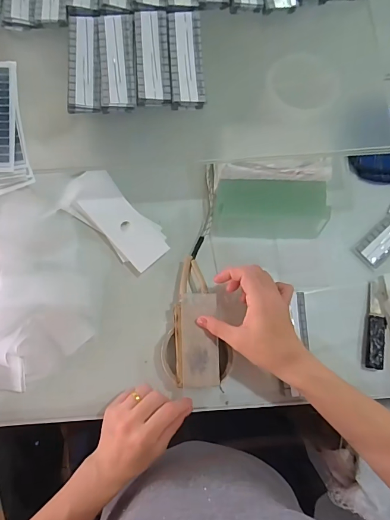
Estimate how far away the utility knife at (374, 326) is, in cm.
46.9
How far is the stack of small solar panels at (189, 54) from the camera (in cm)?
44.0
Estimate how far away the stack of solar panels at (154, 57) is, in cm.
43.9
